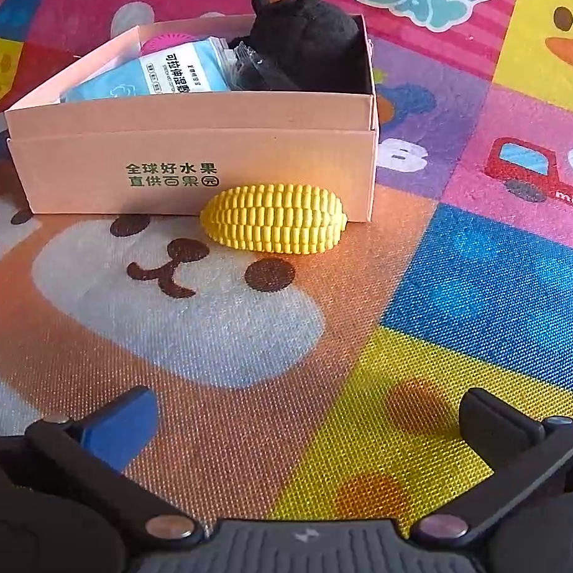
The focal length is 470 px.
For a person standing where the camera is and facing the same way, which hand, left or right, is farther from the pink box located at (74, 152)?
right
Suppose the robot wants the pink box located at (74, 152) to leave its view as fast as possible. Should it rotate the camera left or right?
right
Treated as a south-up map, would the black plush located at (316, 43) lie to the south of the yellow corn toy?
yes
